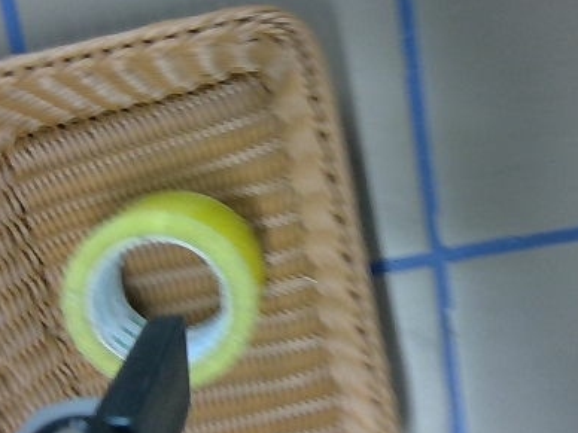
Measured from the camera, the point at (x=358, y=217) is 43 centimetres away.
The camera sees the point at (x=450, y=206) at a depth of 42 centimetres.
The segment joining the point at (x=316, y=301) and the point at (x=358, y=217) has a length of 6 centimetres.
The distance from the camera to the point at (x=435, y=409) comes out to 46 centimetres.
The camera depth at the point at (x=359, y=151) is 42 centimetres.
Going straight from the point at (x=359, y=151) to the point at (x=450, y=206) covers 7 centimetres.
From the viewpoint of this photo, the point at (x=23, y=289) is 43 centimetres away.
